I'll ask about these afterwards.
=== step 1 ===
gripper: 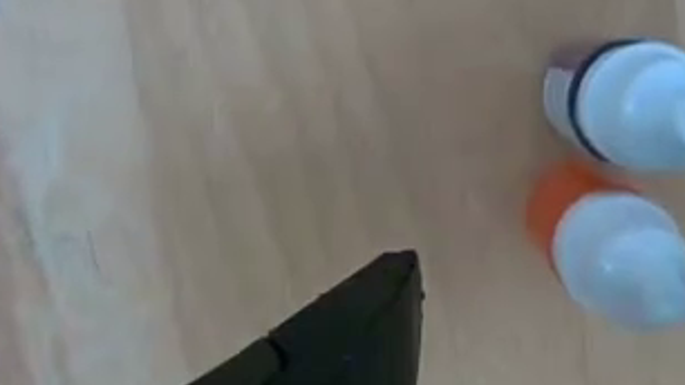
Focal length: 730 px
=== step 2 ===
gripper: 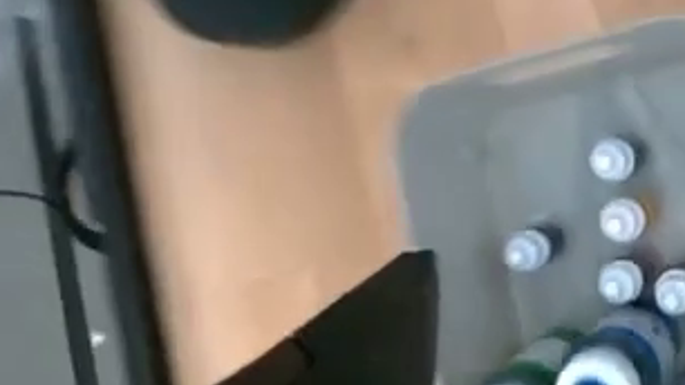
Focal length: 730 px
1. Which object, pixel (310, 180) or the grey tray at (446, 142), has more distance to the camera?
pixel (310, 180)
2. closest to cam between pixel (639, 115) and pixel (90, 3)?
pixel (639, 115)
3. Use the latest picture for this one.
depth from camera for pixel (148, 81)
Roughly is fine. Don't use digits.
forty-six centimetres
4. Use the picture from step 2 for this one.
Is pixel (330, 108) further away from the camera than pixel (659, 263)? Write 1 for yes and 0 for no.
1
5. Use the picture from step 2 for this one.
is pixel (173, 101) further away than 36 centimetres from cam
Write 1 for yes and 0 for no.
1
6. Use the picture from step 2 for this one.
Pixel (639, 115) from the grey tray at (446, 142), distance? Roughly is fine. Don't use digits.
nine centimetres
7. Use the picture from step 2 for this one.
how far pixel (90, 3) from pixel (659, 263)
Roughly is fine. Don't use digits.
thirty-seven centimetres
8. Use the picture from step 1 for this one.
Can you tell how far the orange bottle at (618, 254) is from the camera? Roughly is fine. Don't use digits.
nine centimetres
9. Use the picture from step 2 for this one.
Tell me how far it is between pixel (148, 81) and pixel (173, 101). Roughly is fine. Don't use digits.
two centimetres
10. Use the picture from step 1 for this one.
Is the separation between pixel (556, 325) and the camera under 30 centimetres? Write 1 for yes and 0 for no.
1
